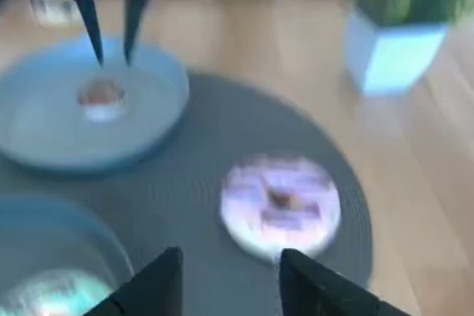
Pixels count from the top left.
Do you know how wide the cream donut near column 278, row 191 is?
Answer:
roughly 0.078 metres
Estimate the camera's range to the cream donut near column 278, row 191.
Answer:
roughly 0.269 metres
